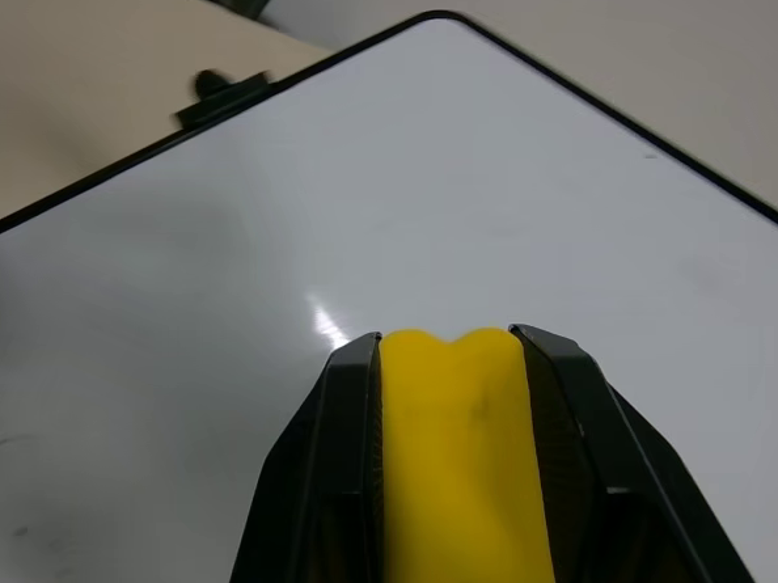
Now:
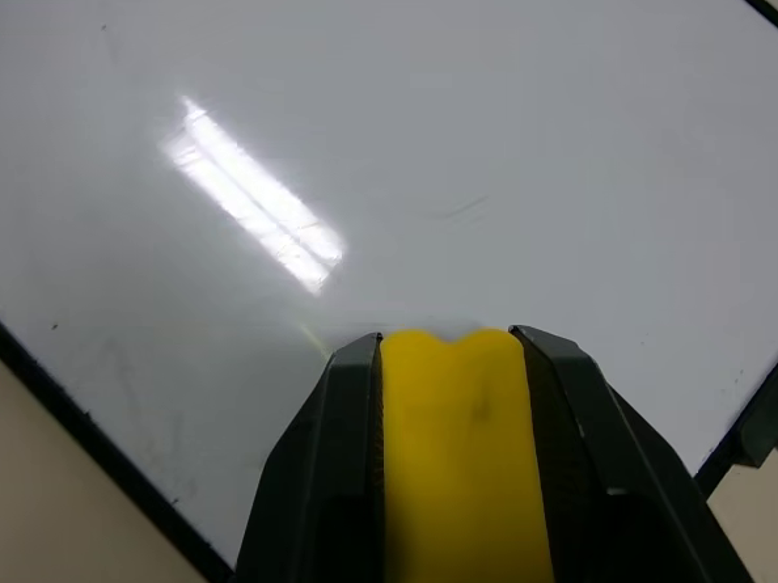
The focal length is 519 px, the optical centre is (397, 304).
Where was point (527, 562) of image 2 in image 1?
moved
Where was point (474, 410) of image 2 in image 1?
moved
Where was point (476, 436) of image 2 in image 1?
moved
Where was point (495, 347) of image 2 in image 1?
moved
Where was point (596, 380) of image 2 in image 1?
on the gripper
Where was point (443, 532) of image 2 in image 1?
moved
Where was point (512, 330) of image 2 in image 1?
on the gripper
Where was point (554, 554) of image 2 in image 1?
on the gripper
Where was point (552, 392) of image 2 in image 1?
on the gripper
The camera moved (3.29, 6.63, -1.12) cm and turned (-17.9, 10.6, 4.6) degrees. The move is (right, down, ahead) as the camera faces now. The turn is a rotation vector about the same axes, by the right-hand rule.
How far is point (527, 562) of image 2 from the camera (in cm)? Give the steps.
Same point in image 1: it moved, so can't triangulate
Estimated depth ≈ 7.3 cm
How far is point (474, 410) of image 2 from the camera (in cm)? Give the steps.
Same point in image 1: it moved, so can't triangulate
Estimated depth ≈ 8.4 cm
